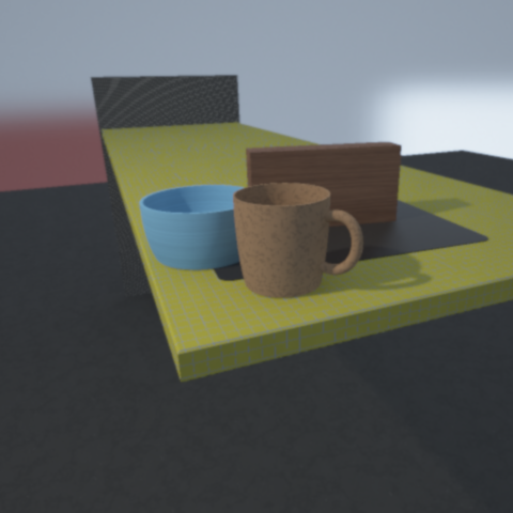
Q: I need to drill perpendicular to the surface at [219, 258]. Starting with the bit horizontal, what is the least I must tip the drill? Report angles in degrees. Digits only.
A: 17
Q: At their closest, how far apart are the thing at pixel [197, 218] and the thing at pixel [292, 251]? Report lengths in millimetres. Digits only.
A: 17
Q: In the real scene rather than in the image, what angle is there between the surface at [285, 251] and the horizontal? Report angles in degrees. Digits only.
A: 86
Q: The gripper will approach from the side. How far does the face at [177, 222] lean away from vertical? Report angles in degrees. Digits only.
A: 1
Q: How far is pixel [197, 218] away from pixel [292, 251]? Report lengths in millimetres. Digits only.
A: 113
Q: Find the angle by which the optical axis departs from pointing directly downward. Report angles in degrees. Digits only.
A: 69
